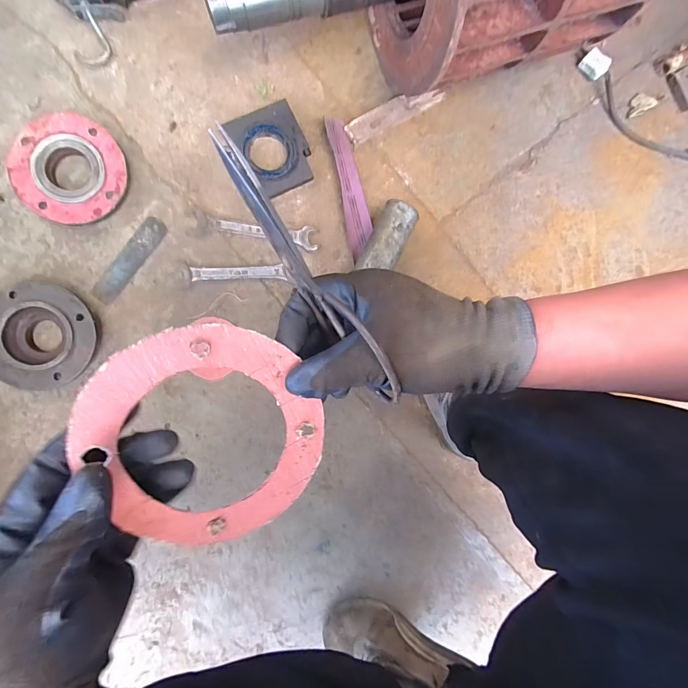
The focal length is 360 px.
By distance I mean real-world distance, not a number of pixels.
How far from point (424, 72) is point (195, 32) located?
1.235ft

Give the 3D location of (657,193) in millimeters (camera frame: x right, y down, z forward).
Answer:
(607, -292, 707)

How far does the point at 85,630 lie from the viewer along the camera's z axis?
0.653 ft

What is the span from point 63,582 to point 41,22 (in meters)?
0.777

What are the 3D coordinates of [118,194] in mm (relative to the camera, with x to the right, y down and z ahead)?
(-339, -225, 550)

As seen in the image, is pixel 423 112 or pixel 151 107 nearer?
pixel 151 107

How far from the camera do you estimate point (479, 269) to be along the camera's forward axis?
0.660 metres

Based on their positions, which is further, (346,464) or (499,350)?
(346,464)

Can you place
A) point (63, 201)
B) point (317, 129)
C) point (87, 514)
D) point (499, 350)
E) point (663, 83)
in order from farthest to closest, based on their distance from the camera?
1. point (663, 83)
2. point (317, 129)
3. point (63, 201)
4. point (499, 350)
5. point (87, 514)

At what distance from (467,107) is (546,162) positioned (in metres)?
0.176

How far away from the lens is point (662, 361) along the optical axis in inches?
8.89

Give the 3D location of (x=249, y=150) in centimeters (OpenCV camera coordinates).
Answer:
(-15.4, -31.6, 59.6)

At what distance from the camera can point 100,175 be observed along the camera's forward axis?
0.544m

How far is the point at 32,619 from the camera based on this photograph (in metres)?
0.169

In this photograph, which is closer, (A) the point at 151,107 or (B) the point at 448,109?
(A) the point at 151,107

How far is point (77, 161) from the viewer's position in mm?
565

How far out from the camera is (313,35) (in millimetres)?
610

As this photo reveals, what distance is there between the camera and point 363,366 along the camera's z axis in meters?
0.221

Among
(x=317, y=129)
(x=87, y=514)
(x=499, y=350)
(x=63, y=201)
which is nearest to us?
(x=87, y=514)

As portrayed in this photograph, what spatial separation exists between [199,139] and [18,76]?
273 mm

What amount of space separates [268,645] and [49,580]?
0.587 metres

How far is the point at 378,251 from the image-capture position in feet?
1.871

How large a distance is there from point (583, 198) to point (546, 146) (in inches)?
4.70
